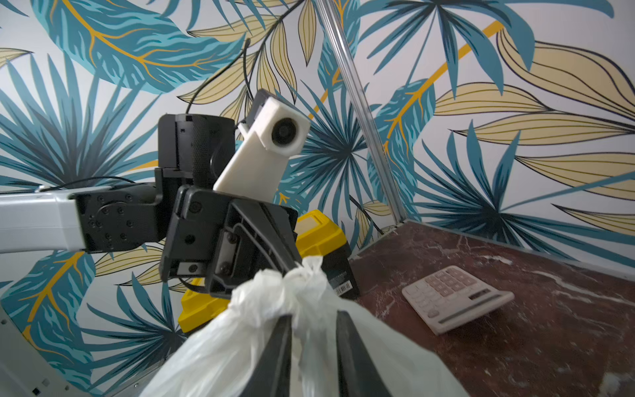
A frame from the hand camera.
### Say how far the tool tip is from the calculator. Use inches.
14.8 in

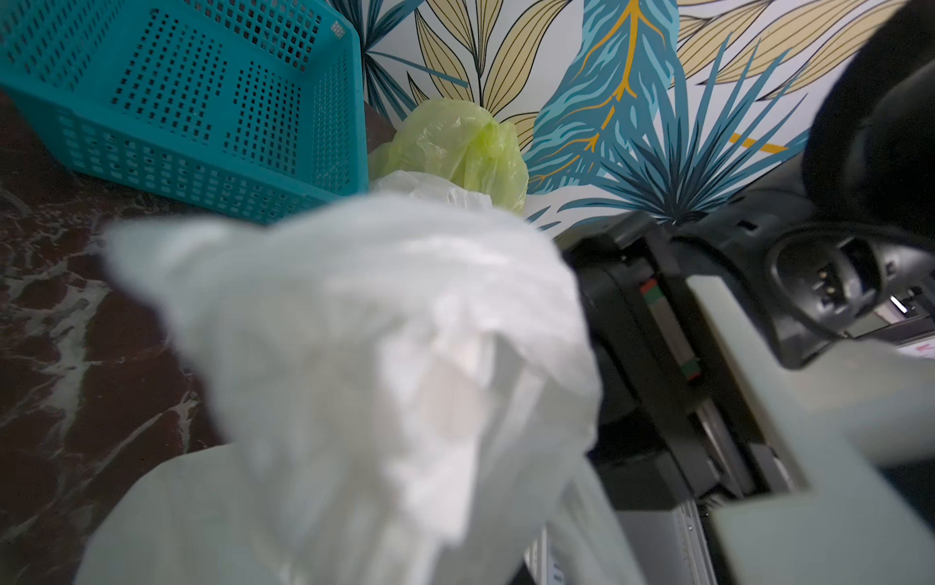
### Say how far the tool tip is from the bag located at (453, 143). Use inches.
17.5 in

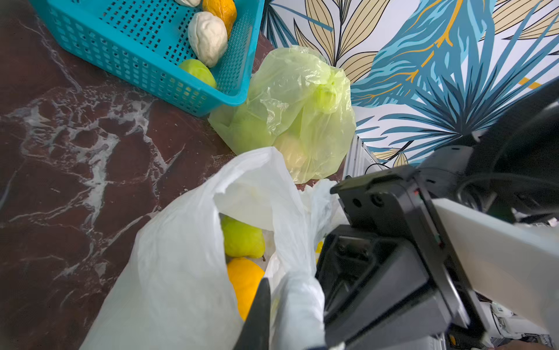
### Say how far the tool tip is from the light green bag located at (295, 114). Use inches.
11.0 in

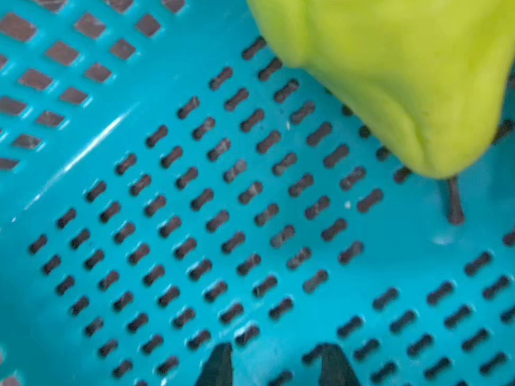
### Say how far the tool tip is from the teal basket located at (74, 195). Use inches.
3.6 in

